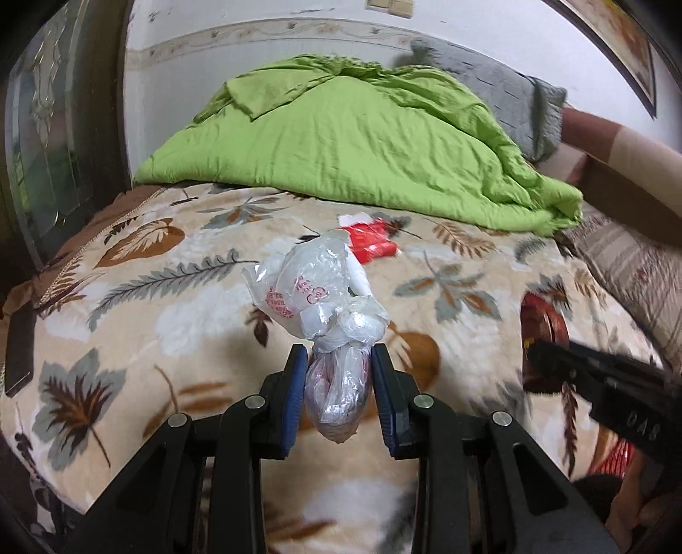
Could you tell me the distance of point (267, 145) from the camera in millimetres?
520

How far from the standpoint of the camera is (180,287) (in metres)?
0.278

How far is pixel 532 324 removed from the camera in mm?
140

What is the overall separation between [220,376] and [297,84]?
677 mm

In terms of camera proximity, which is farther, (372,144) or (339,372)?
(372,144)

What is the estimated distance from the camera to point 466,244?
0.465 m

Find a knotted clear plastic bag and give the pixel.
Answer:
(317, 293)

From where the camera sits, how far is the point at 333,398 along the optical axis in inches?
3.79

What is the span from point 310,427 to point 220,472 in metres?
0.142

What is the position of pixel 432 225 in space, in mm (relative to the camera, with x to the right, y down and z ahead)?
(192, -122, 513)

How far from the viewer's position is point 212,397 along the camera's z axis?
177 millimetres

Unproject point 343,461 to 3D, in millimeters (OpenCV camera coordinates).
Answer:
(2, 127, 157)

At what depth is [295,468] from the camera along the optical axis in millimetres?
148

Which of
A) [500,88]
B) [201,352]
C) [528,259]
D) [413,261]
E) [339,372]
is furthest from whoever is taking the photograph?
[500,88]

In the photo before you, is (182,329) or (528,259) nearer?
(182,329)

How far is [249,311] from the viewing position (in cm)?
26.2

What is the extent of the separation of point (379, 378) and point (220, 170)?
580mm

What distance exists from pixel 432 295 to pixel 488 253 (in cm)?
18.2
